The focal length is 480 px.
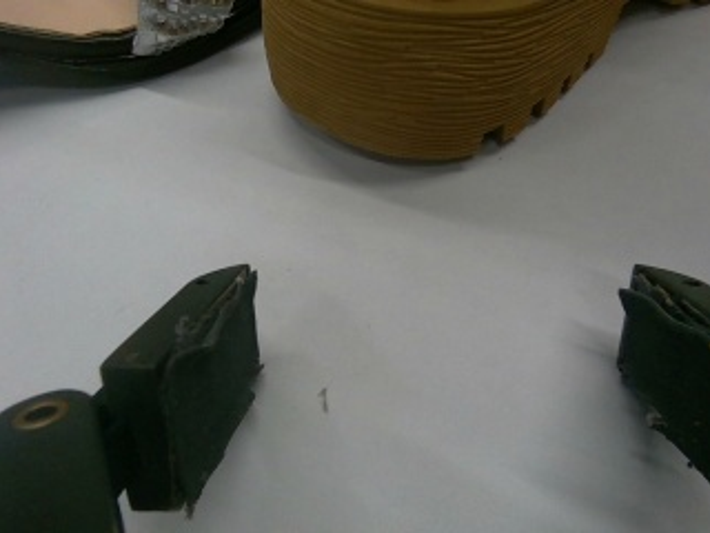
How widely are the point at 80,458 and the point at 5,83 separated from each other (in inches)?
6.86

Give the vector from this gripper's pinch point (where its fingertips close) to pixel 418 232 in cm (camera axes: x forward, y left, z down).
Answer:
(1.4, 0.2, -1.5)

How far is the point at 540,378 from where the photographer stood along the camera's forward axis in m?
0.100

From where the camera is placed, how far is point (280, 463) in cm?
9.4

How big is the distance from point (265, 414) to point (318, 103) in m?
0.080

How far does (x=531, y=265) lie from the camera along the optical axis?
0.117 m

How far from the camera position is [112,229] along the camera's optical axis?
13.3 cm

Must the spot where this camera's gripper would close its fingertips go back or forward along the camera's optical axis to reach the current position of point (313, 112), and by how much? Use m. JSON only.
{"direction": "forward", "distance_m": 0.022}

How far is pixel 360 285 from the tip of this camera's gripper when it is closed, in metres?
0.018

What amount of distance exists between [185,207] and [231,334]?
0.224ft

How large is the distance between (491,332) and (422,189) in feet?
0.152

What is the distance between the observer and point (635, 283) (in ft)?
0.272

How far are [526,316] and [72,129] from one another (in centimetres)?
14.8

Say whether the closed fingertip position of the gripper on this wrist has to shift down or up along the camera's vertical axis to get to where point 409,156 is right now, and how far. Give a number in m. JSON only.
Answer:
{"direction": "up", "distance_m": 0.036}

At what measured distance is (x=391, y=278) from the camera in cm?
11.7

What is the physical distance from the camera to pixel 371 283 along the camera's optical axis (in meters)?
0.117

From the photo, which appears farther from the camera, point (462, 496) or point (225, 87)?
point (225, 87)

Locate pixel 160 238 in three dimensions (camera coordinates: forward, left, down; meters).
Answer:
(0.130, 0.050, -0.007)

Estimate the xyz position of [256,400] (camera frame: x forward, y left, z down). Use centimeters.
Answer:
(10.2, 2.0, 2.8)

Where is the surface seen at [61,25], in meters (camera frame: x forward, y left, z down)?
(0.169, 0.098, -0.080)

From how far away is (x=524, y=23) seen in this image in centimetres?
10.8

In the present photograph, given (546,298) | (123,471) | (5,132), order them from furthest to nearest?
1. (5,132)
2. (546,298)
3. (123,471)

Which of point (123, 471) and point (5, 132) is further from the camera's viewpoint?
point (5, 132)

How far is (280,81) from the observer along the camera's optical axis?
138 millimetres

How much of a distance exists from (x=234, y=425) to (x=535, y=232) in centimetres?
8.6

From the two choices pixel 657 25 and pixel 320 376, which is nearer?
pixel 320 376

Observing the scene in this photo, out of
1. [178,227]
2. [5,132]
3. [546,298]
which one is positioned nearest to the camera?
[546,298]
